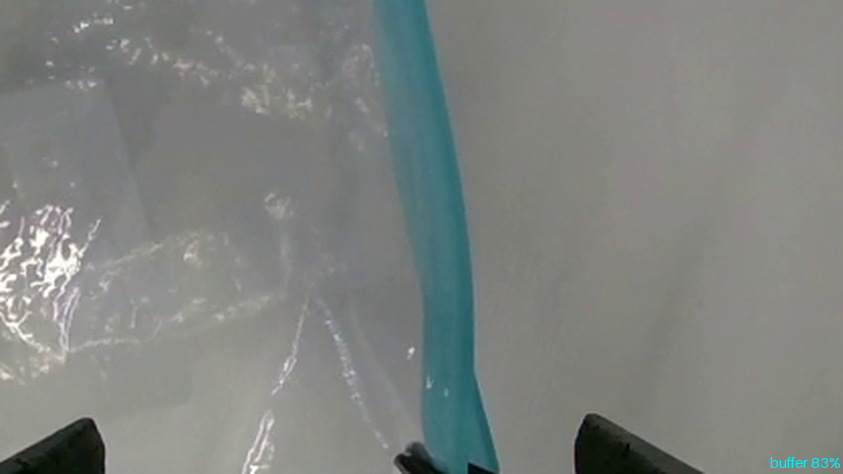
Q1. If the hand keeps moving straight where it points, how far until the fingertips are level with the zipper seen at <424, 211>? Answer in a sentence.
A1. Counting only the direction the gripper points, the zipper seen at <424, 211> is ahead of the jaw tips by 184 millimeters.

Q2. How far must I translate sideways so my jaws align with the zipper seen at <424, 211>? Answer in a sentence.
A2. Lining my fingers up with the zipper seen at <424, 211> takes a sideways move of 37 millimeters to the right.

